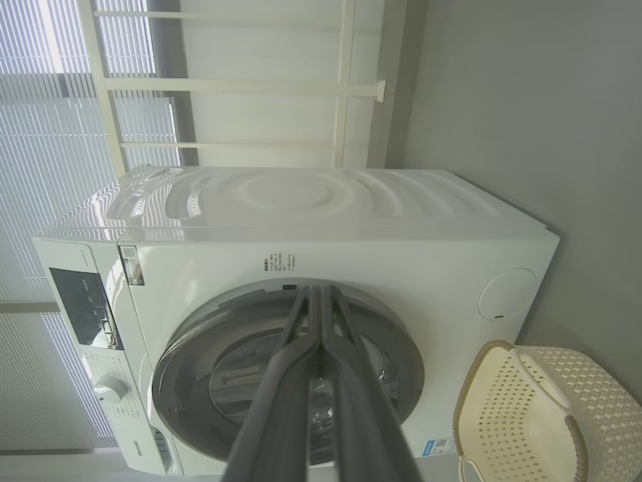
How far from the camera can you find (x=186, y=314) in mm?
502

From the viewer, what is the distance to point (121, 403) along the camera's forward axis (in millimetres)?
571

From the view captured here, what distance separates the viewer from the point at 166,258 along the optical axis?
1.505 feet

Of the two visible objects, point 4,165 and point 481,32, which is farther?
point 4,165

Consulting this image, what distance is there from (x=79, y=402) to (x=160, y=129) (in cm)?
180.4

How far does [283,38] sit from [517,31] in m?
0.813

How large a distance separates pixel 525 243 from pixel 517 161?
0.741 ft

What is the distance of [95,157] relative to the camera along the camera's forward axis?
4.678 feet

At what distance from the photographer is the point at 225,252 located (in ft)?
1.536

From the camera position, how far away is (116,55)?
1230 mm

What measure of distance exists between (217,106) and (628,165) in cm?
124.0

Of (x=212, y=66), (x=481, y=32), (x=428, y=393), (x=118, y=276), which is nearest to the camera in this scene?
(x=118, y=276)

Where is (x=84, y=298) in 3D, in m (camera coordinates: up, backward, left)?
(-0.087, -0.473, 0.357)

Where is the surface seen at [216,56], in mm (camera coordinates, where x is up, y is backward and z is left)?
(666, -1221, 382)

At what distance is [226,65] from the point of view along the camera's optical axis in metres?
1.237

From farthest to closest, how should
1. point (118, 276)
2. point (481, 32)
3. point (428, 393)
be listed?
point (481, 32) > point (428, 393) > point (118, 276)

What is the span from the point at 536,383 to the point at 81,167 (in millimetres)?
1762

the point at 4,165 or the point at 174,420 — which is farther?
the point at 4,165

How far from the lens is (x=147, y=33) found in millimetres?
1222

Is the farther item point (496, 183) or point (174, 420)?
point (496, 183)

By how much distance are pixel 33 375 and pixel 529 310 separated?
8.239 feet

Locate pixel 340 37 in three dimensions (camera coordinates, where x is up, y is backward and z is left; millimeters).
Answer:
(707, -1192, -66)

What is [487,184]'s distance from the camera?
2.532ft
